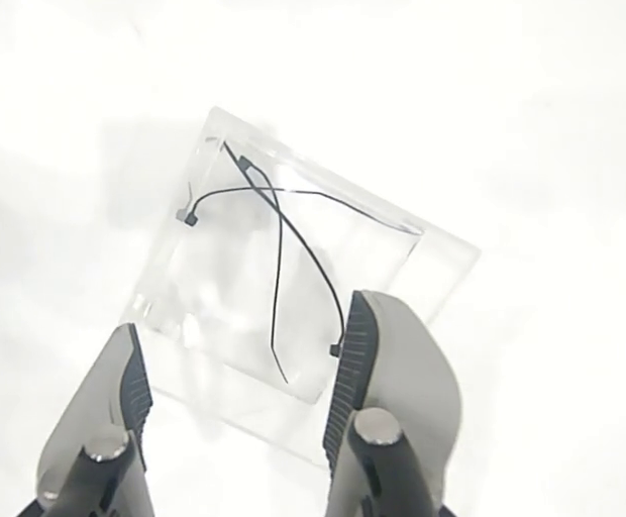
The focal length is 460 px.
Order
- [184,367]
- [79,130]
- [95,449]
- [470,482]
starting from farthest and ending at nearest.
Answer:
1. [470,482]
2. [184,367]
3. [79,130]
4. [95,449]

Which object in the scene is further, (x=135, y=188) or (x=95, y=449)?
(x=135, y=188)

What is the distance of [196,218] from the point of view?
17.8cm

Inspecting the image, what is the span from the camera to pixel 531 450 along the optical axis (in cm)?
21.5

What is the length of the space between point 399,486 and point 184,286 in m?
0.13

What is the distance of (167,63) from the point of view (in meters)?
0.17

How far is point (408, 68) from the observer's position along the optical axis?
17.8 cm

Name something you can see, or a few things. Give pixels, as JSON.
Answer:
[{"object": "clear shallow tray", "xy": [217, 282]}]

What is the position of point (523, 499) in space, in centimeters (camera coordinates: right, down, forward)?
(9.9, 11.7, 22.0)

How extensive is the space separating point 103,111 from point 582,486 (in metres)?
0.27

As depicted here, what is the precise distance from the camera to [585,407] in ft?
0.70

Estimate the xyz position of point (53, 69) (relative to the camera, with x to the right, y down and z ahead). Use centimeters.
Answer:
(-9.6, -6.8, 16.3)

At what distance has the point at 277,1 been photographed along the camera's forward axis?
0.553ft

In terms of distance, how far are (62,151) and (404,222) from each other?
0.14 m

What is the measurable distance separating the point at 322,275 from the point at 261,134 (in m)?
0.06

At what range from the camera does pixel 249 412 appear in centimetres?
19.7

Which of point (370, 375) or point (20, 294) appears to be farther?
point (20, 294)

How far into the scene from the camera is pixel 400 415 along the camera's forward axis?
9.2cm
